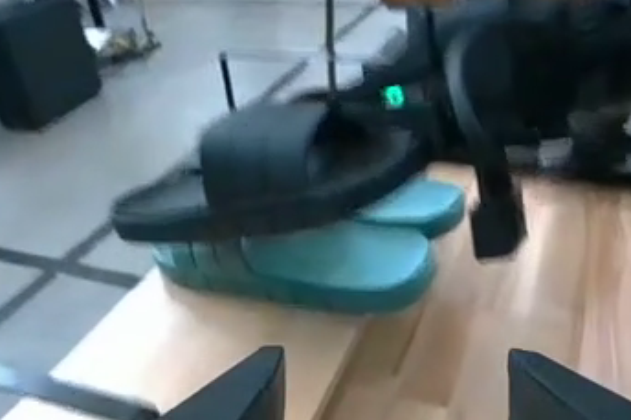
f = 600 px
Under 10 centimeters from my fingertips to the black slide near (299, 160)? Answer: no
